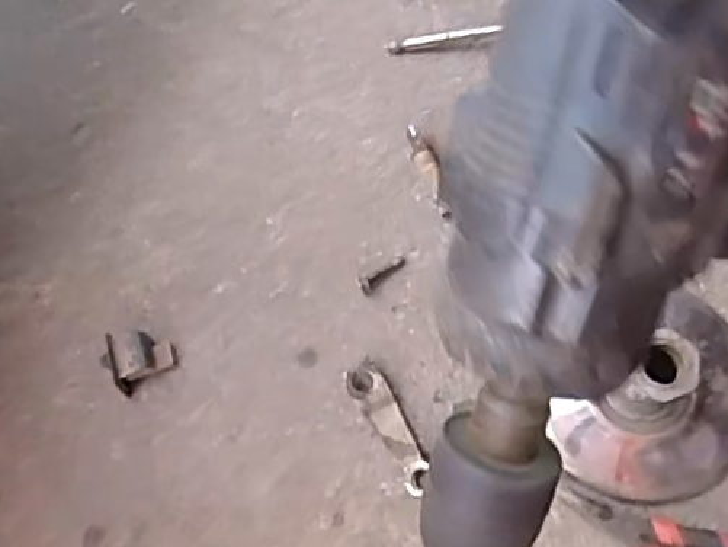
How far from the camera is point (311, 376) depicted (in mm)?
562

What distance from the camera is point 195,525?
0.535 meters

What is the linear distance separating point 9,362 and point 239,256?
0.169m

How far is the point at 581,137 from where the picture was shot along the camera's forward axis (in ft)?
0.625

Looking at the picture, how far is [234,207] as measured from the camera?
1.986 feet

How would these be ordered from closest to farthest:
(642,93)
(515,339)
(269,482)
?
(642,93) → (515,339) → (269,482)

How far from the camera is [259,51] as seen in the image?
63.7 cm

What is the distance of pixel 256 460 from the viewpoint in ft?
1.800

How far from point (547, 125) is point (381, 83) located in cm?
43.9

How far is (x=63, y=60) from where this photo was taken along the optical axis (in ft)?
2.148

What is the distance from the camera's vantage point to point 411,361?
0.557 meters

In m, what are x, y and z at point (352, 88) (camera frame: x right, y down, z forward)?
(-0.008, -0.133, 0.621)

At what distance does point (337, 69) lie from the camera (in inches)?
24.62

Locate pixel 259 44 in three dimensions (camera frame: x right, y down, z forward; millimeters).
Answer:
(-77, -169, 638)

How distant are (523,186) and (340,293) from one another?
1.250ft

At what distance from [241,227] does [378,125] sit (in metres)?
0.119

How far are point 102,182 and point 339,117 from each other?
0.176 metres

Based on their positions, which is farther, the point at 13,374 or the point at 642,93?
the point at 13,374

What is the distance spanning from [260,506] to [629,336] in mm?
373

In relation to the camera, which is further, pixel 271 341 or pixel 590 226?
pixel 271 341

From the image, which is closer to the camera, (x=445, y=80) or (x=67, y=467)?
(x=67, y=467)

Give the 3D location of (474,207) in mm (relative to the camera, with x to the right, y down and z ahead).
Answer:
(27, -16, 214)

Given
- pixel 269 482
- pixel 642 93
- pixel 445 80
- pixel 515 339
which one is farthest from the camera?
pixel 445 80
